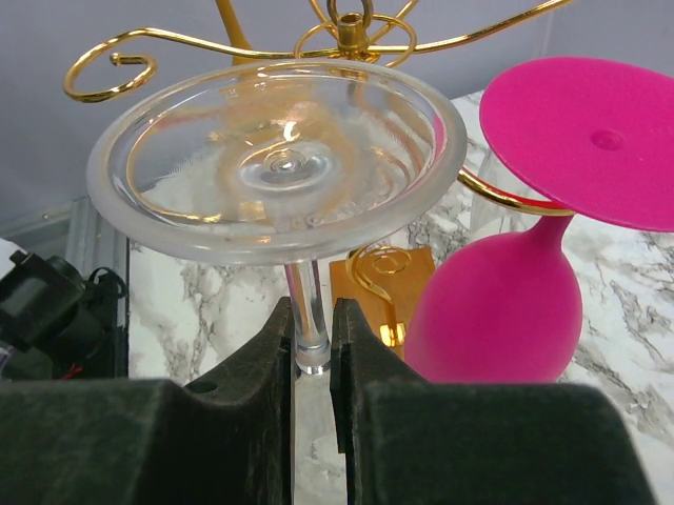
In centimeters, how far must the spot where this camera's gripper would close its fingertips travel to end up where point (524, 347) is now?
9.2

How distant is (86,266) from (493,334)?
0.575 metres

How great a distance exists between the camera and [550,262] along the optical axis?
16.3 cm

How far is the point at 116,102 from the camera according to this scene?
1.893 feet

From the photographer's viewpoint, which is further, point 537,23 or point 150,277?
point 537,23

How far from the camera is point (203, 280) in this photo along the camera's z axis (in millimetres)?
530

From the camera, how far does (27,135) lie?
0.572 meters

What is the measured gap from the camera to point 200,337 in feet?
1.571

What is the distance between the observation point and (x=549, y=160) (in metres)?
0.111

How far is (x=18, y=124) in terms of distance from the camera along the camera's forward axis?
558mm

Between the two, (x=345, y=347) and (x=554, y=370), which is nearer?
(x=345, y=347)

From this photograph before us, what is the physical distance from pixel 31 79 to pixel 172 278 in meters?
0.311

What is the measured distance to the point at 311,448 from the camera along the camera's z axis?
386 mm

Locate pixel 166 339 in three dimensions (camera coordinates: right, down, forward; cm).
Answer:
(-20.1, 9.9, 48.3)

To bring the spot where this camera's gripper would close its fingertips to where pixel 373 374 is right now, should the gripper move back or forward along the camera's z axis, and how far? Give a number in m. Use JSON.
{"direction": "back", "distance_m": 0.069}

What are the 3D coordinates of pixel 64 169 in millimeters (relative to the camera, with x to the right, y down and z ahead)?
(-418, -129, 625)

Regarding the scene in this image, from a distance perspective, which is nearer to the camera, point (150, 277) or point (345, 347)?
point (345, 347)

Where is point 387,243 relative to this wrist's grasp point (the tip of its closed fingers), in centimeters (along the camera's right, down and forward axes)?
(6.7, -3.2, 37.3)

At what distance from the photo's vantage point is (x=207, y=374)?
0.269ft

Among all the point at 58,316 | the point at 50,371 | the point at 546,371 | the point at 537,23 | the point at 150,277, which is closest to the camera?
the point at 546,371

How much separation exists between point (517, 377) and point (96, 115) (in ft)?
2.075

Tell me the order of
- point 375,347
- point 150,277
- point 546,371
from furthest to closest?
point 150,277
point 546,371
point 375,347

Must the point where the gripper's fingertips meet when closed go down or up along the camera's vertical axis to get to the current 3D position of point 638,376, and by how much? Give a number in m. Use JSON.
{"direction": "down", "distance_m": 0.096}

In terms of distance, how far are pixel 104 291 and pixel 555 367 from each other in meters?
0.524

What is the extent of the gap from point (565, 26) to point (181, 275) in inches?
27.54

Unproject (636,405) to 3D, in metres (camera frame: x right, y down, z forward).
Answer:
(0.269, 0.136, 0.369)

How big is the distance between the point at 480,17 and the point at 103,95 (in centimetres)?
66.2
